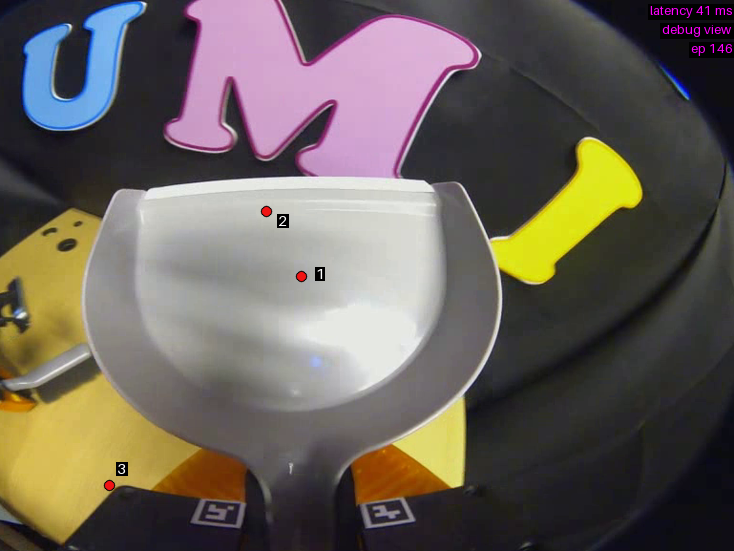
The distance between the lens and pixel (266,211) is 0.156 m.
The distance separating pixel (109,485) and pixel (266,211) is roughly 0.304 m.
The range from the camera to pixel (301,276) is 0.157 m.
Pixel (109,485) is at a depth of 0.131 m.
